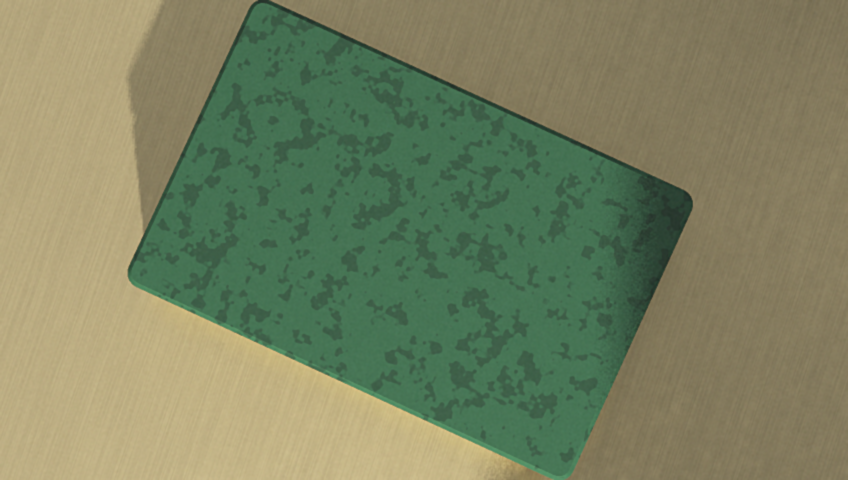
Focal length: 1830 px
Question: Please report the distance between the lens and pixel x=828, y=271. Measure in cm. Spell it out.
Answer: forty-one centimetres

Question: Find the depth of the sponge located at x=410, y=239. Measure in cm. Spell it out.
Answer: thirty-eight centimetres

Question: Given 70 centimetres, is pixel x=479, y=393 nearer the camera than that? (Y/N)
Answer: Y

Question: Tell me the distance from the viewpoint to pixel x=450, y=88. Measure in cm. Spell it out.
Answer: thirty-eight centimetres

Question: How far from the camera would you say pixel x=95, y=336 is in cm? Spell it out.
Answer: forty-one centimetres

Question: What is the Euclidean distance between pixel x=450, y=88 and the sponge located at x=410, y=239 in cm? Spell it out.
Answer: three centimetres

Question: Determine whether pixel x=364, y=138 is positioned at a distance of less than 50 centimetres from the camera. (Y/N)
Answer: Y

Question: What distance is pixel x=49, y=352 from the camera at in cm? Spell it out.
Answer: forty-one centimetres

